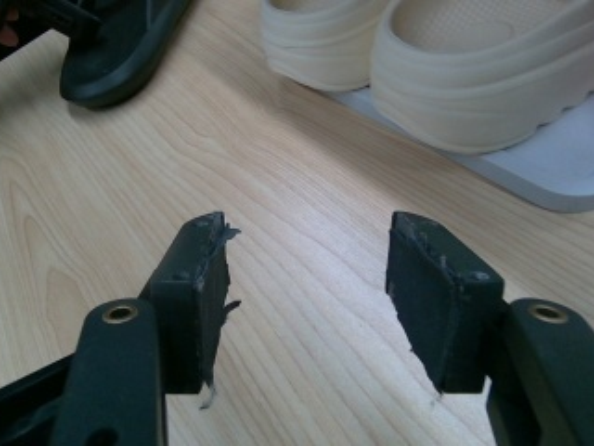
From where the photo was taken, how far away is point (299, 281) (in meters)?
0.20

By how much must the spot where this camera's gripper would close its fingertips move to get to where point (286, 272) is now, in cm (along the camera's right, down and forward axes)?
(-0.8, 1.8, 8.9)

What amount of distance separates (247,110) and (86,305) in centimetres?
16.0

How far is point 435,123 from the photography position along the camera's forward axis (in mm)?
186

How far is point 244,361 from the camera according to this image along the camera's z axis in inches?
7.15

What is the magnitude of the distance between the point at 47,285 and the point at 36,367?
50 mm

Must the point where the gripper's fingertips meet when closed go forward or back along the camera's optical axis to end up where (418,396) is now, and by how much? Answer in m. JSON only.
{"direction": "forward", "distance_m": 0.047}

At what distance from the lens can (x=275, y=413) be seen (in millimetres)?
167

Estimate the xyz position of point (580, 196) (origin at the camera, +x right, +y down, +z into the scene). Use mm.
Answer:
(121, -12, 178)

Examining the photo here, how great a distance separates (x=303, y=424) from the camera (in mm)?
162

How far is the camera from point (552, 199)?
184 mm

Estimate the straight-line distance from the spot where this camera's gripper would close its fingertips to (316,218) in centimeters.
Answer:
10.4

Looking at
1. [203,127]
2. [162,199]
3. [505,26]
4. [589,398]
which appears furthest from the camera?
[203,127]

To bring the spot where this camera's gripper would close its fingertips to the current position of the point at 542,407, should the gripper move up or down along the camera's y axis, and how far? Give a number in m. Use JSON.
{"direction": "down", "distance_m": 0.019}

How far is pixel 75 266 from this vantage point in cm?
23.5

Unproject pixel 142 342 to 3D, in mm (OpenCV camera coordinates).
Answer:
(-24, 19, 61)

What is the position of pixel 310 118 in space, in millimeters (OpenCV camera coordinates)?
(9, -67, 259)

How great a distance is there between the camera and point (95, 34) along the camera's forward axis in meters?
0.34

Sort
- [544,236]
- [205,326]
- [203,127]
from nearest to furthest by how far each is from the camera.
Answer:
[205,326], [544,236], [203,127]

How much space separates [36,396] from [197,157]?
215mm

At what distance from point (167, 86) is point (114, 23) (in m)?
0.09

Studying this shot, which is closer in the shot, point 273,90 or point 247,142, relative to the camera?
point 247,142

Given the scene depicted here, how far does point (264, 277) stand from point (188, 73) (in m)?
0.20

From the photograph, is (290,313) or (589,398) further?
(290,313)

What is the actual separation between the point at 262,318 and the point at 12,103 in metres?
0.34

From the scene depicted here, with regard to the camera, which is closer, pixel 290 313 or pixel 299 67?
pixel 290 313

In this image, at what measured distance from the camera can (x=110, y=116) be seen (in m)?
0.31
